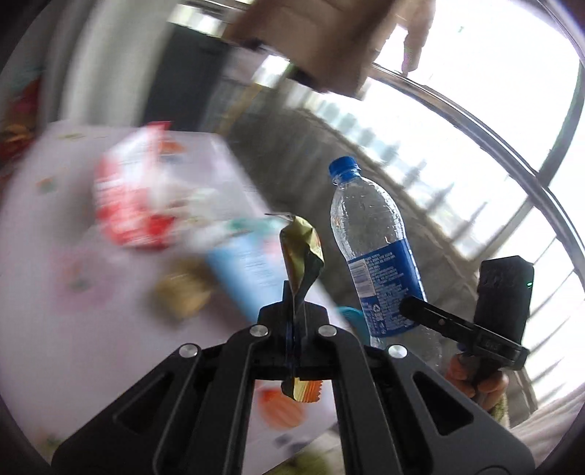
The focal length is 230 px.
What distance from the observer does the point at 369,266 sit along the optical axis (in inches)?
8.18

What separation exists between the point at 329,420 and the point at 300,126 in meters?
1.470

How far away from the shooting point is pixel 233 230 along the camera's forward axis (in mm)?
328

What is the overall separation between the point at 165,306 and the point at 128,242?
10.7cm

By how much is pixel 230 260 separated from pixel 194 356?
0.696 feet

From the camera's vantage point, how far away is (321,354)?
72 mm

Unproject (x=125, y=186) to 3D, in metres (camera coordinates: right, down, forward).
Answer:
(-0.238, -0.066, 0.249)

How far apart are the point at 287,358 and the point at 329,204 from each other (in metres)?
1.166

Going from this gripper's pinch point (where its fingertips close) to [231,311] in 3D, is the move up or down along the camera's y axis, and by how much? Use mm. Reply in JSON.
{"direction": "down", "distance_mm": 71}

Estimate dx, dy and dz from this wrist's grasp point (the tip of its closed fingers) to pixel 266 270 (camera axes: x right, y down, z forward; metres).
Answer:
(-0.036, 0.015, 0.167)

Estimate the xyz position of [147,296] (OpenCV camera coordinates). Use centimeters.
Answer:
(-18.5, 7.9, 23.3)

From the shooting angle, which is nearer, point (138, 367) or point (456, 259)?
point (138, 367)

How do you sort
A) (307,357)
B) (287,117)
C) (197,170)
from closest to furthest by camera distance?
(307,357) < (197,170) < (287,117)

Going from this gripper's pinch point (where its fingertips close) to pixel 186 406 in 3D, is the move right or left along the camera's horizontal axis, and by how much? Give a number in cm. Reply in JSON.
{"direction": "left", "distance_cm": 3.0}

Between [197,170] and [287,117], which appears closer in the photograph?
[197,170]

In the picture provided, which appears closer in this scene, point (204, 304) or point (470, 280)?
point (204, 304)

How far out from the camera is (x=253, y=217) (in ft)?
1.501

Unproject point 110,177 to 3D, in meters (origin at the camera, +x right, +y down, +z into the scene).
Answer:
(-0.223, -0.069, 0.200)

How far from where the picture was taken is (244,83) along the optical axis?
117.4 cm

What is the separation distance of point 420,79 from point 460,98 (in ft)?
0.797

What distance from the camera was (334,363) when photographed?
0.066m

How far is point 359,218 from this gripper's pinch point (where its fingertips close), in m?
0.116

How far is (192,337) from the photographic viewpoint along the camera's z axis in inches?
9.10

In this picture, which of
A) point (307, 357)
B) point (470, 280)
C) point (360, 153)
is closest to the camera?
point (307, 357)

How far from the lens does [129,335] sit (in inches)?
7.30

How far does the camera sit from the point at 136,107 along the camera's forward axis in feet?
2.134

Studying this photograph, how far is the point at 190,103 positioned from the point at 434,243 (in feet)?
3.996
